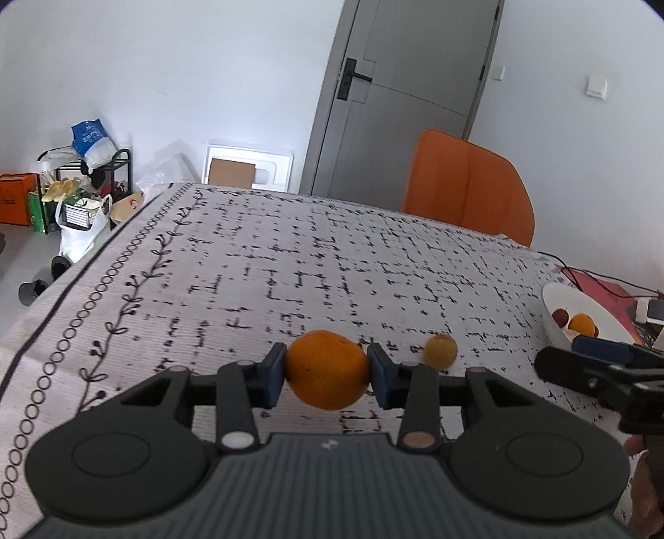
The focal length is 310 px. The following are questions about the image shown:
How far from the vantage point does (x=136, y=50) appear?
41.56 inches

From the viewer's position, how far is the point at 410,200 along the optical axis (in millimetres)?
652

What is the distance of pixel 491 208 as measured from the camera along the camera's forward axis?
785 mm

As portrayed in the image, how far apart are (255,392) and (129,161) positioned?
1781 mm

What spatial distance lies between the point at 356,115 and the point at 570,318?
4.781ft

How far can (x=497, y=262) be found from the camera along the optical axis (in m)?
0.417

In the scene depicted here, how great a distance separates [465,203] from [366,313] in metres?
0.674

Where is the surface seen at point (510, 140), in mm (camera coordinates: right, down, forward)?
(880, -663, 1205)

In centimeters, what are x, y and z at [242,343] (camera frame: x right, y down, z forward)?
(-5.6, 4.3, 19.2)

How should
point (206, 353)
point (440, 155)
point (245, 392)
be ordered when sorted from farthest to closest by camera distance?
point (440, 155) → point (206, 353) → point (245, 392)

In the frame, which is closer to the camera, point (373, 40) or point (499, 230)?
point (499, 230)

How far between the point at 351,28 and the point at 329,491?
5.616 feet

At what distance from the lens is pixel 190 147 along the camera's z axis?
1439 mm

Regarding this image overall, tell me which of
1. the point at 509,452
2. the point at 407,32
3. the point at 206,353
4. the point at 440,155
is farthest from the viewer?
the point at 407,32

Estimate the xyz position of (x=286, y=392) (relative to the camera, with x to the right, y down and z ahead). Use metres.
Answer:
(-0.025, 0.068, 0.173)

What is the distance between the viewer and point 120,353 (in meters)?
0.156

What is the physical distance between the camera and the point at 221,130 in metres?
1.423

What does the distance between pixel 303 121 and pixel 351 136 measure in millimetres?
265

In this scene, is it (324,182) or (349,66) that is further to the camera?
(324,182)

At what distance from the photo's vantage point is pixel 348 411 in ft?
0.564

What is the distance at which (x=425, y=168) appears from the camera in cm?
65.5

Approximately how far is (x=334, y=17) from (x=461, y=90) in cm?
80.4

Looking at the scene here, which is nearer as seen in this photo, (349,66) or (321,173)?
(349,66)
